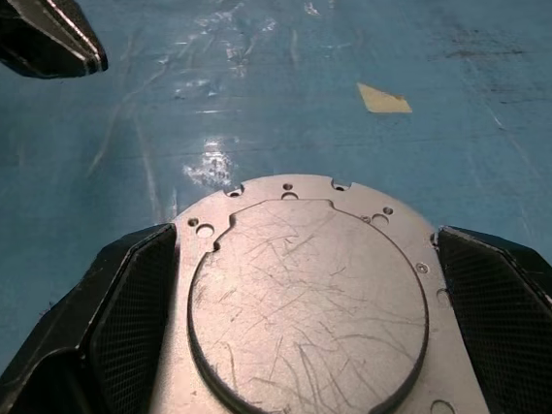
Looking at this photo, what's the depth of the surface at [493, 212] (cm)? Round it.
17
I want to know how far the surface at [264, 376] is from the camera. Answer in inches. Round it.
3
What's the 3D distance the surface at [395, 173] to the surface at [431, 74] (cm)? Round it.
10
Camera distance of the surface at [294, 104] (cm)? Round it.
21
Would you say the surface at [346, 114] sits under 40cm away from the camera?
Yes
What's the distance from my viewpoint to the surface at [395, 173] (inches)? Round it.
7
